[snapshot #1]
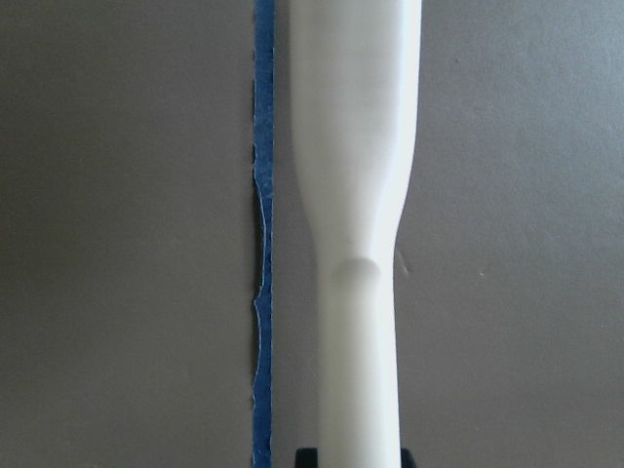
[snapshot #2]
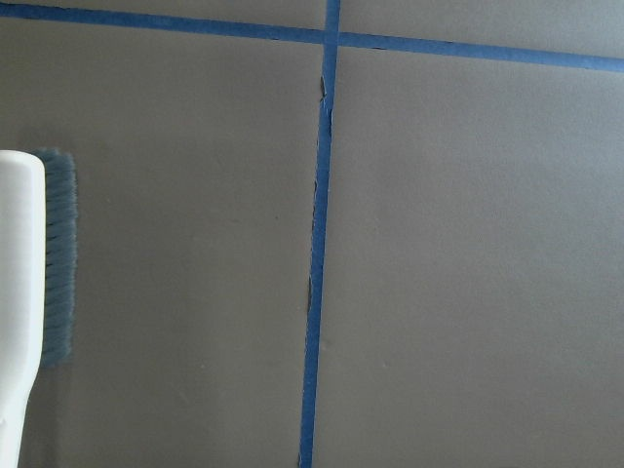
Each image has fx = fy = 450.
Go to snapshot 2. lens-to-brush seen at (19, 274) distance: 10.6 inches
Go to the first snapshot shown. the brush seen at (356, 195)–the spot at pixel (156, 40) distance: 6.2 inches
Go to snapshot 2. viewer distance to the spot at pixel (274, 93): 12.9 inches
